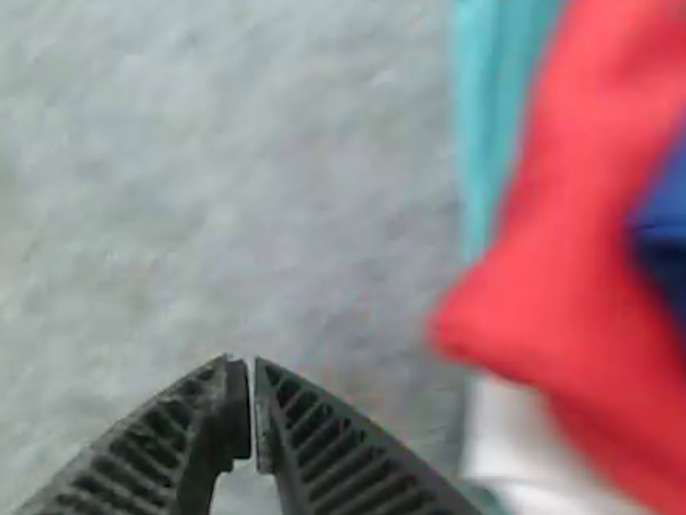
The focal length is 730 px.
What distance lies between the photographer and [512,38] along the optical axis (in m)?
0.185

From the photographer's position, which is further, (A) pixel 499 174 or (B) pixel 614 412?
(A) pixel 499 174

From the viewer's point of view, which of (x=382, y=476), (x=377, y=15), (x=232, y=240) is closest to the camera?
(x=382, y=476)

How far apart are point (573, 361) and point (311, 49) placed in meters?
0.103

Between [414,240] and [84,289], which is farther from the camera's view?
[414,240]

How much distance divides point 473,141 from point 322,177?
3.9cm

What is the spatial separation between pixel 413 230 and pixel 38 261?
87 mm

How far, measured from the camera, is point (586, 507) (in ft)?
0.477

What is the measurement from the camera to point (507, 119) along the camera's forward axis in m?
0.183

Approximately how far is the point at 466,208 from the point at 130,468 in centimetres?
11.2

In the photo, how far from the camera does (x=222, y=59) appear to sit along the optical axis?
174 mm

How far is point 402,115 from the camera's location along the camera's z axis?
0.184 meters

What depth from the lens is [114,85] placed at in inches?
6.52

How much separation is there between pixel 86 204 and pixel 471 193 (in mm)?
91

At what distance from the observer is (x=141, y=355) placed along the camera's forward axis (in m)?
0.156

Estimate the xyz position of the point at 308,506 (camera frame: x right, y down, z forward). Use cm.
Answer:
(-0.5, 3.2, 9.5)

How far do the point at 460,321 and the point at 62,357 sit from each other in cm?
8.5

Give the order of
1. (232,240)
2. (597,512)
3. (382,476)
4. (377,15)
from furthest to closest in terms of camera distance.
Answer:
(377,15)
(232,240)
(597,512)
(382,476)

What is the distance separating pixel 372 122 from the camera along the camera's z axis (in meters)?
0.182

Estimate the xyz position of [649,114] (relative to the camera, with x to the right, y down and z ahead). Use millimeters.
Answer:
(52, -24, 131)

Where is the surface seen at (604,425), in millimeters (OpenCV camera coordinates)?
(43, 28, 124)

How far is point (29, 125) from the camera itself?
6.25 inches

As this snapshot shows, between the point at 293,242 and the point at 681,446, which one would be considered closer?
the point at 681,446
